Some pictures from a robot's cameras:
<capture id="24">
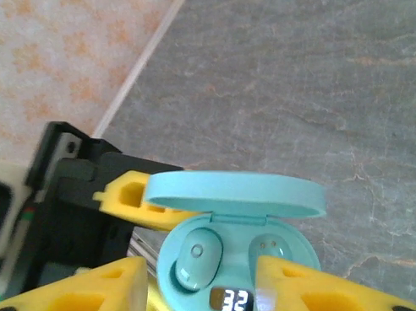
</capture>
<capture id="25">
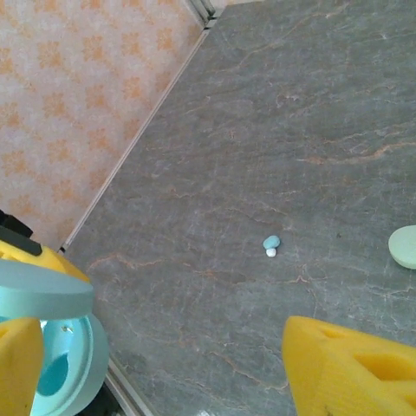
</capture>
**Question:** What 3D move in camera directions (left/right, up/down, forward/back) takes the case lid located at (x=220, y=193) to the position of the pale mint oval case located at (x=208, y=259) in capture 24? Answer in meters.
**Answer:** Left: 0.003 m, then down: 0.028 m, then forward: 0.026 m

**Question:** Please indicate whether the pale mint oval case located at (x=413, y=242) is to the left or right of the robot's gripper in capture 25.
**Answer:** Right

